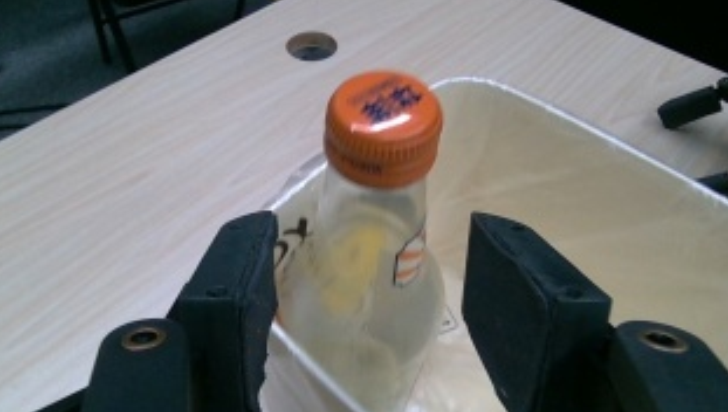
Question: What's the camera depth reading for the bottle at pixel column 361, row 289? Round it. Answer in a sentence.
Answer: From the lens, the bottle at pixel column 361, row 289 is about 0.15 m away.

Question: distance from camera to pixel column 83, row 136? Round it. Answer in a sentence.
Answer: The range from the camera to pixel column 83, row 136 is 0.40 m.

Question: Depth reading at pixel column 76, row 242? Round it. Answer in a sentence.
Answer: The distance between the lens and pixel column 76, row 242 is 0.34 m.

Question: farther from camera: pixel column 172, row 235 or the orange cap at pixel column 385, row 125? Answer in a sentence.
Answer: Between pixel column 172, row 235 and the orange cap at pixel column 385, row 125, the one lying at greater depth is pixel column 172, row 235.

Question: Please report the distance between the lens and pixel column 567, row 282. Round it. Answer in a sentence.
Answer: The range from the camera to pixel column 567, row 282 is 0.08 m.

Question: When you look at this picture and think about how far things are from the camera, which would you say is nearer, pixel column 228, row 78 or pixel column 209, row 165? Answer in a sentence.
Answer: Out of pixel column 228, row 78 and pixel column 209, row 165, closest to the camera is pixel column 209, row 165.

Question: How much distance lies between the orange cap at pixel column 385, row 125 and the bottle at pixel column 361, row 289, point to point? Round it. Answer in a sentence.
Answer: The straight-line distance between the orange cap at pixel column 385, row 125 and the bottle at pixel column 361, row 289 is 0.06 m.

